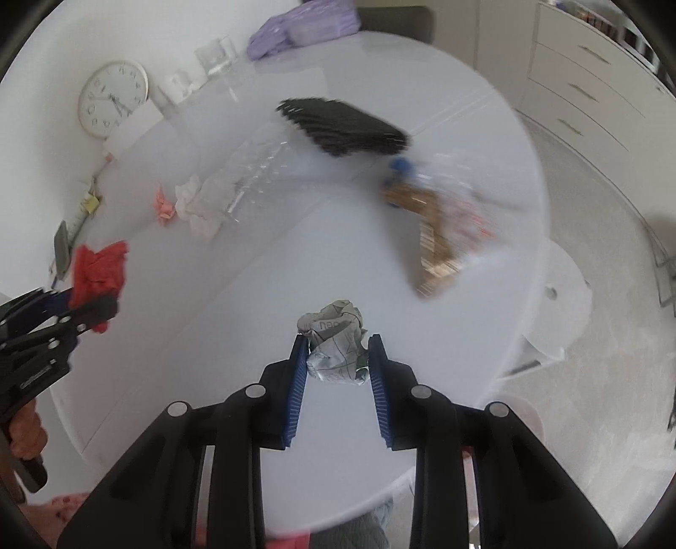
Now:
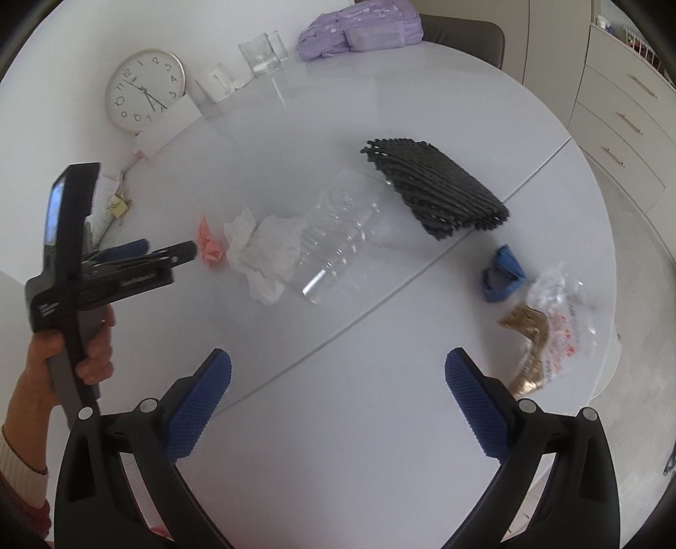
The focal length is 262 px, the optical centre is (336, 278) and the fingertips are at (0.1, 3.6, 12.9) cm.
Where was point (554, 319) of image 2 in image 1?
[449, 198]
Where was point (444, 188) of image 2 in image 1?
[340, 122]
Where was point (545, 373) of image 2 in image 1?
[457, 252]
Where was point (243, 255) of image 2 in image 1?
[189, 207]
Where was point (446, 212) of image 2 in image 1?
[341, 137]
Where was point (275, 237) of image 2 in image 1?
[213, 188]
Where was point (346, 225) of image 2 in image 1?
[263, 165]
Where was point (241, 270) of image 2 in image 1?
[186, 219]
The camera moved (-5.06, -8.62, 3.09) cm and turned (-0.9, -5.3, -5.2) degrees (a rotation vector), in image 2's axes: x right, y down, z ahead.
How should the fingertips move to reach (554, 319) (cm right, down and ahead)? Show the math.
In image 1: (449, 198)
Lens distortion: too large to triangulate
Estimated depth ≈ 14.1 cm
Right of the camera ≈ 16.2 cm
Down from the camera ≈ 3.0 cm
From the fingertips = (right, down, depth) - fingertips = (16.2, 3.0, 14.1) - (0.1, 3.6, 12.9) = (16.1, -0.6, 1.2) cm
If I closed now, would that point be between the fingertips? no
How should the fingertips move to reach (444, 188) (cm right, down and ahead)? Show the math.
In image 1: (340, 122)
Lens distortion: too large to triangulate
Estimated depth ≈ 19.9 cm
Right of the camera ≈ 9.2 cm
Down from the camera ≈ -7.7 cm
From the fingertips = (right, down, depth) - fingertips = (9.2, -7.7, 19.9) - (0.1, 3.6, 12.9) = (9.1, -11.3, 7.0) cm
If I closed now, would that point be between the fingertips? no
